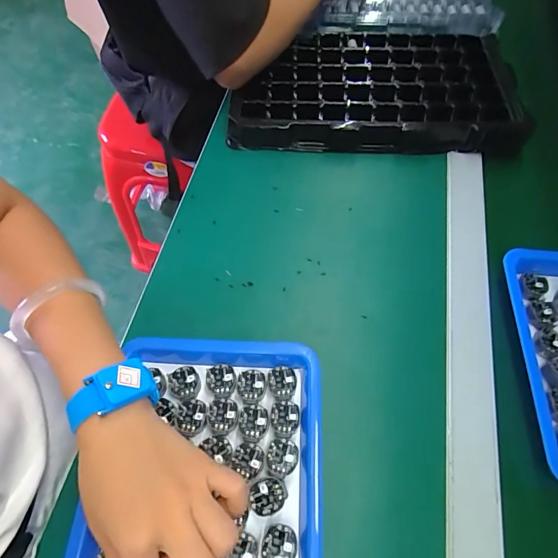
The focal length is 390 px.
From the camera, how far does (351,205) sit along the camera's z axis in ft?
1.430

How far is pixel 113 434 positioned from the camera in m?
0.241

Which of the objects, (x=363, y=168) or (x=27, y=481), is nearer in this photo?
(x=27, y=481)

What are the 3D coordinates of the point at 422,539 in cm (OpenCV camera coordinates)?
(10.5, 19.0, 28.2)

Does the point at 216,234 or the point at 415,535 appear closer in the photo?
the point at 415,535

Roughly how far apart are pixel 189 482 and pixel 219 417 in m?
0.079

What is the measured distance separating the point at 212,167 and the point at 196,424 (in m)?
0.294

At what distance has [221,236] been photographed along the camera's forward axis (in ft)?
1.389

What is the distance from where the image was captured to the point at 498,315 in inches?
16.33

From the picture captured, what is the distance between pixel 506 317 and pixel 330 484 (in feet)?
0.839

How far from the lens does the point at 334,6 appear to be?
55.9 cm

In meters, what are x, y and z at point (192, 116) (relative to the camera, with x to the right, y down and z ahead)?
(-0.147, -0.275, 0.655)

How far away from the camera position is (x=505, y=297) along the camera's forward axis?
0.412m

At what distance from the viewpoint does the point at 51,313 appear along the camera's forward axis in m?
0.288

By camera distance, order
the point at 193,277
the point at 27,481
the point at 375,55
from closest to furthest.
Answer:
the point at 27,481, the point at 193,277, the point at 375,55

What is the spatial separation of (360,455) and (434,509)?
6.3 centimetres

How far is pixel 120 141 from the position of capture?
803mm

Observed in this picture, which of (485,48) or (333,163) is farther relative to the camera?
(485,48)

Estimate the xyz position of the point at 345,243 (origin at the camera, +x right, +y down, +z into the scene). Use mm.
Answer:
(73, -39, 422)

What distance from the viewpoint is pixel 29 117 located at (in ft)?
4.509

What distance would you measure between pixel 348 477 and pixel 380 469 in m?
0.026

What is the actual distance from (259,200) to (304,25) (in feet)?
0.941

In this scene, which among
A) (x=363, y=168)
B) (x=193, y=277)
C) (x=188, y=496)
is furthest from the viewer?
(x=363, y=168)
